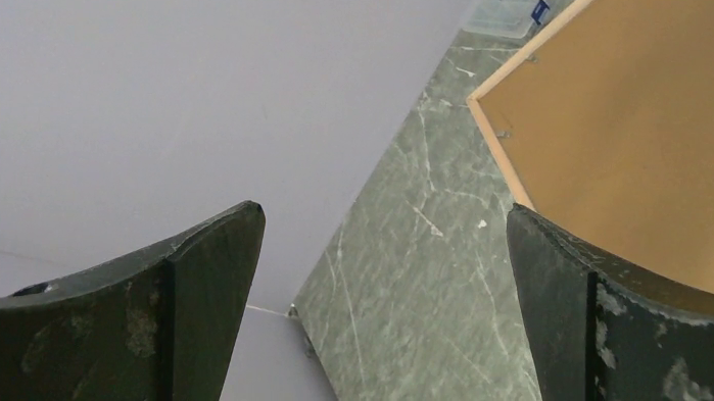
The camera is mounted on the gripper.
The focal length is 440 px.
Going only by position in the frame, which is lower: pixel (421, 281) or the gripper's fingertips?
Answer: Pixel (421, 281) is lower in the frame.
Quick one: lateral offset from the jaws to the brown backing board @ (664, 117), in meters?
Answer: 0.270 meters to the right to line up with the brown backing board @ (664, 117).
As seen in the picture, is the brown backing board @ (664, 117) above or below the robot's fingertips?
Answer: The brown backing board @ (664, 117) appears above the robot's fingertips in the picture.
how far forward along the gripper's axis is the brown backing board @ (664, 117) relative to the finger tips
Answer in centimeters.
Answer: 23.3 centimeters ahead.
